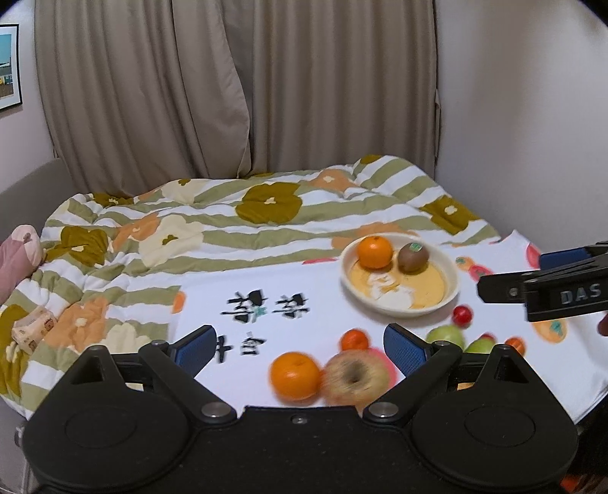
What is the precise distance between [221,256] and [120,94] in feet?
3.462

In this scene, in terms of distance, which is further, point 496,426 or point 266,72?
point 266,72

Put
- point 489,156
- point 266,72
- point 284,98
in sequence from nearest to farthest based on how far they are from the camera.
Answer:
point 489,156 < point 266,72 < point 284,98

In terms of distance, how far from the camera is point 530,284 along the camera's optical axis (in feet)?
0.346

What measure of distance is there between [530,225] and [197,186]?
143.8cm

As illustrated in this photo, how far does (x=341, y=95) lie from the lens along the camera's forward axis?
122.3 cm

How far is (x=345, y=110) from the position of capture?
1272 millimetres

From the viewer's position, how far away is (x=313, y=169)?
56.97 inches

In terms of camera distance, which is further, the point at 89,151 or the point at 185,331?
the point at 89,151

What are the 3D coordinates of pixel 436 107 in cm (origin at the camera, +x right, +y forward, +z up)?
(72.3, 120.4, 82.6)

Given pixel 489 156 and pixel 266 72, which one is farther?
pixel 266 72

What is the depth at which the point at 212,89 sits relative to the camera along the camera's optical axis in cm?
101.4

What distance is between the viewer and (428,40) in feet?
3.269

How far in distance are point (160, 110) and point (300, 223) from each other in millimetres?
900

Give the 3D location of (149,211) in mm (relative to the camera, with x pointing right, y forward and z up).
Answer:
(-693, 1168, 244)

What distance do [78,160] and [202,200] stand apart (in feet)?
2.848

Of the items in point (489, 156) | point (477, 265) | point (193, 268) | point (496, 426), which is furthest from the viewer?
point (489, 156)

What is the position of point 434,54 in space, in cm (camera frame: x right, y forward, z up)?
(70.1, 104.5, 108.6)

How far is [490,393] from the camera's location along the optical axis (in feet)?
0.190

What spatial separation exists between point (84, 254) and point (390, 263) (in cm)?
101.6

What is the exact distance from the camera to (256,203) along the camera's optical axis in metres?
1.070

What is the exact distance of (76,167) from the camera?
117.2cm

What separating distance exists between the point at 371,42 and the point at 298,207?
942 millimetres
